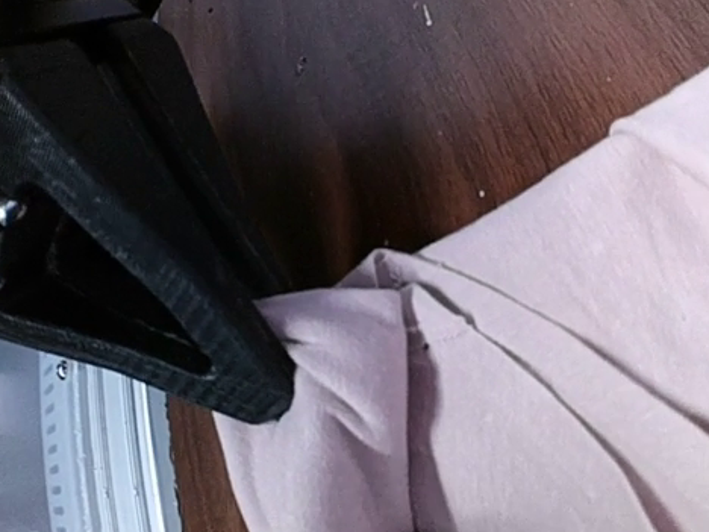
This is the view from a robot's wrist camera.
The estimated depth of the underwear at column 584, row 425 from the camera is 79 millimeters.
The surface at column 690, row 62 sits 80 millimeters from the camera.
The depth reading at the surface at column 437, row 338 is 100 millimeters.
